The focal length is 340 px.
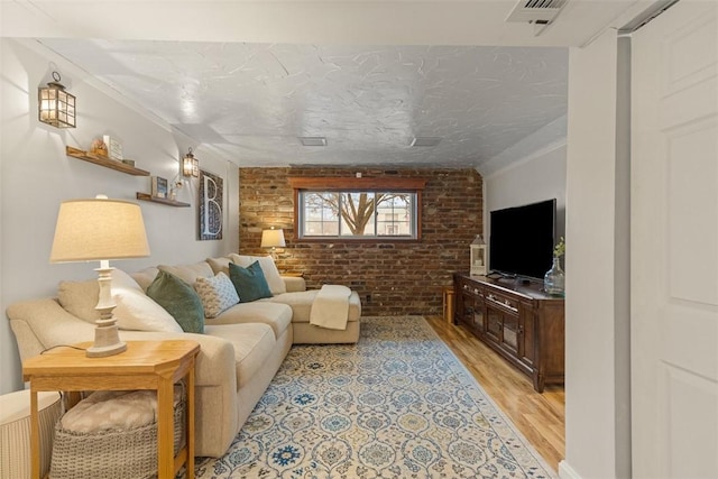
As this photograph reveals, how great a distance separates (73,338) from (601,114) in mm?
2600

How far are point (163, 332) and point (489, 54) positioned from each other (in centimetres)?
242

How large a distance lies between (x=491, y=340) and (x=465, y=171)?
2.70m

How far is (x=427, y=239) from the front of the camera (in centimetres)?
511

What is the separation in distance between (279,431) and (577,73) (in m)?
2.45

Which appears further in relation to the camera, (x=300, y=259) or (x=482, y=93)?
(x=300, y=259)

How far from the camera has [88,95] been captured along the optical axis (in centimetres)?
224

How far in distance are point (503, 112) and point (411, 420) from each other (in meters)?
2.53

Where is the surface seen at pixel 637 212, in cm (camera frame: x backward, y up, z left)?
(-128, 10, -106)

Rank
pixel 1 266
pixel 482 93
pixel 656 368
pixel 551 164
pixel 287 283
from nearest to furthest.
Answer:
pixel 656 368
pixel 1 266
pixel 482 93
pixel 551 164
pixel 287 283

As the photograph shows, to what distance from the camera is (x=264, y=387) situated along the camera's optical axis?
7.98ft

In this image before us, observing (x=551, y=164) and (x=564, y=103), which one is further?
(x=551, y=164)

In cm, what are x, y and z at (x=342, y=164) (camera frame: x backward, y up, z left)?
(-486, 108, 23)

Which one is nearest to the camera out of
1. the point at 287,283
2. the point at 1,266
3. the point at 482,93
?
the point at 1,266

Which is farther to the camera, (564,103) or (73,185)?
(564,103)

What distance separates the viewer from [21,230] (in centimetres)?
177

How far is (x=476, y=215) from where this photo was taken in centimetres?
514

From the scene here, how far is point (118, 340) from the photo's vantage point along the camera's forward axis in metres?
1.53

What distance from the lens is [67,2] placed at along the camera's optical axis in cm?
120

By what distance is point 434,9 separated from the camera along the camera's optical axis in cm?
123

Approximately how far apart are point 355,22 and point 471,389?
8.17 feet

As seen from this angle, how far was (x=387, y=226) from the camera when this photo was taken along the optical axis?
525 cm

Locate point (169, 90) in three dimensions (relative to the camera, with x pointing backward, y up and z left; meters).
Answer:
(-2.48, 1.10, 1.39)
